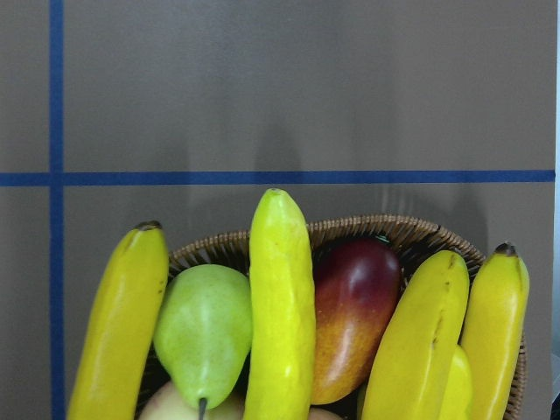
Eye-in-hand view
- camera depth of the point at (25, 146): 0.299m
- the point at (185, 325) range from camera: 0.241m
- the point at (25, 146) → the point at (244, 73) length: 0.172m
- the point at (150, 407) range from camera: 0.258m
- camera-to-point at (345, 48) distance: 0.320m
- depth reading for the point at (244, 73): 0.313m
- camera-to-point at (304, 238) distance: 0.250m
